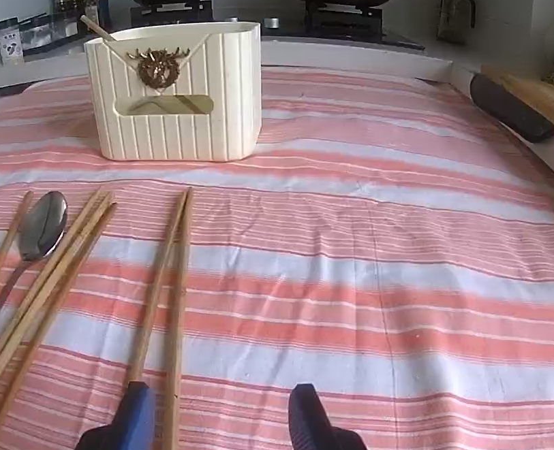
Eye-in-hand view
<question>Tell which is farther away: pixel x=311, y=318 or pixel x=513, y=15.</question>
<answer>pixel x=513, y=15</answer>
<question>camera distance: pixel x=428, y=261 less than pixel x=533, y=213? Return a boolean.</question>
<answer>True</answer>
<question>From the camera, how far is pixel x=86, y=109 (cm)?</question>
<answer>55.9</answer>
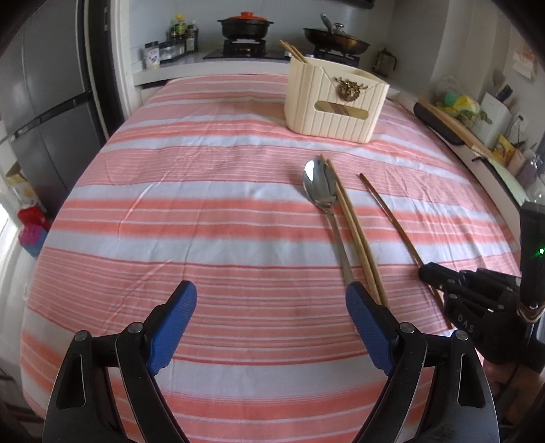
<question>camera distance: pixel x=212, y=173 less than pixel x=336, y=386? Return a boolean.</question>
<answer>False</answer>
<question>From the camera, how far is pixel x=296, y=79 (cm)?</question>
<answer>28.5</answer>
